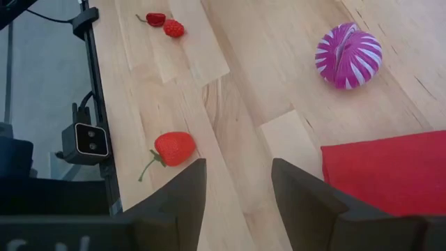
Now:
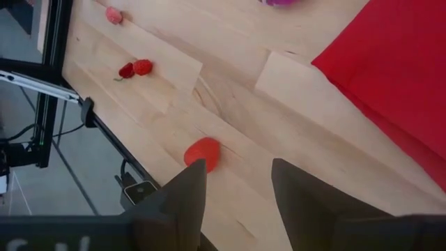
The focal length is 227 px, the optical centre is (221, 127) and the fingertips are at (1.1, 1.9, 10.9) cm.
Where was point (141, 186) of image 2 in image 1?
[94, 131]
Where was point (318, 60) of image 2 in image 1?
[328, 149]
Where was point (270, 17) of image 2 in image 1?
[312, 83]
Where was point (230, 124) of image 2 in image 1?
[216, 138]
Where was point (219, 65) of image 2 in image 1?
[243, 83]
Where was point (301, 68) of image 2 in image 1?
[308, 143]
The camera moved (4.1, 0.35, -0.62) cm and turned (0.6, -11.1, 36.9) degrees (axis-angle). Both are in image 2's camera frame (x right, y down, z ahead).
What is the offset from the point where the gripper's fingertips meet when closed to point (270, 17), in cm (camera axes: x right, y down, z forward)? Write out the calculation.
In image 1: (312, 83)
Lens distortion: small
Without the rotation = (312, 83) rotated by (-0.6, 11.1, -36.9) degrees = (314, 18)
Shift in x = 314 − 270 = 44 px
Pixels from centre = 314 − 221 = 93 px
Depth = (focal length × move right − pixels from centre × move ahead) / shift = (227 × 4.1 − 93 × (-0.62)) / 44 = (930.7 − (-57.66)) / 44 = 988.36 / 44 = 22.5 cm
Right of the camera ≈ 5.0 cm
Down from the camera ≈ -11.0 cm
From the fingertips = (right, down, depth) − fingertips = (5.0, -11.0, 22.5) − (1.1, 1.9, 10.9) = (3.9, -12.9, 11.6) cm
Would the fingertips close on that exact spot? no
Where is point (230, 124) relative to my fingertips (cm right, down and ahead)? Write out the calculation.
In image 1: (216, 138)
Lens distortion: small
Without the rotation = (216, 138) rotated by (-0.6, 11.1, -36.9) degrees = (266, 127)
Shift in x = 266 − 230 = 36 px
Pixels from centre = 266 − 221 = 45 px
Depth = (focal length × move right − pixels from centre × move ahead) / shift = (227 × 4.1 − 45 × (-0.62)) / 36 = (930.7 − (-27.9)) / 36 = 958.6 / 36 = 26.6 cm
Right of the camera = (x − centre x) × depth / focal length = (230 − 221) × 26.6 / 227 = 1.1 cm
Down from the camera = (y − centre y) × depth / focal length = (124 − 127) × 26.6 / 227 = -0.4 cm
From the fingertips = (right, down, depth) − fingertips = (1.1, -0.4, 26.6) − (1.1, 1.9, 10.9) = (0.0, -2.3, 15.7) cm
Would the fingertips close on that exact spot? no
